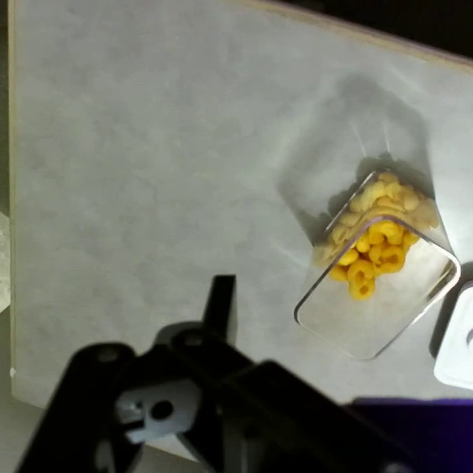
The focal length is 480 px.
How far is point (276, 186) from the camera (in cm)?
60.5
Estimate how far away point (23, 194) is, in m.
0.69
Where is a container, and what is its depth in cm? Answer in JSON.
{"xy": [357, 311], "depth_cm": 66.5}
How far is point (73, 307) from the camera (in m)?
0.77
